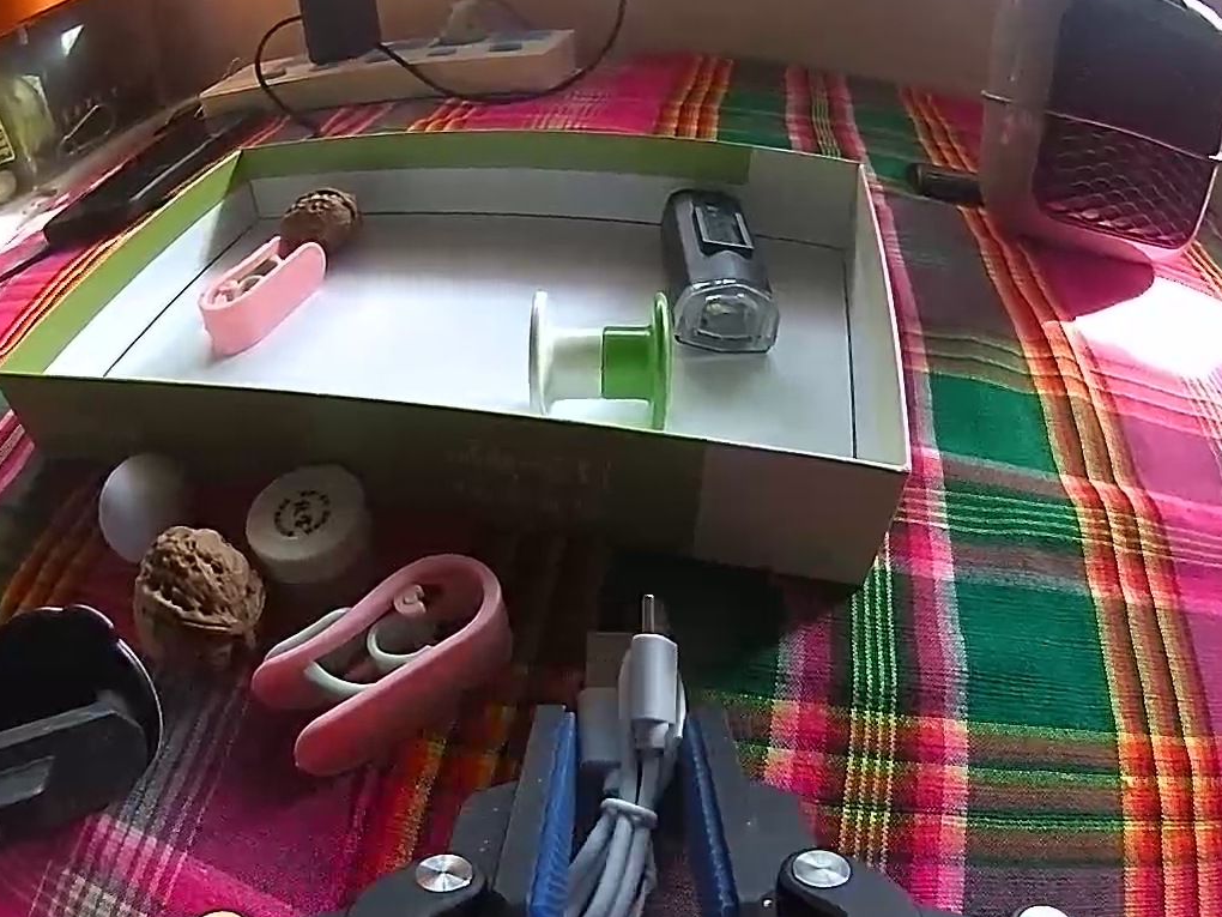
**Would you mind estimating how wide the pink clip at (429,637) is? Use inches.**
about 1.0 in

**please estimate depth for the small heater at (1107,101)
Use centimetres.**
about 19.7 cm

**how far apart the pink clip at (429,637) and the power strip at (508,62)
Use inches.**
about 14.5 in

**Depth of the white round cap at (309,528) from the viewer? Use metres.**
about 0.137 m

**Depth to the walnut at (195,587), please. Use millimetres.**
about 120 mm

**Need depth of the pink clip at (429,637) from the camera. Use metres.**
about 0.129 m

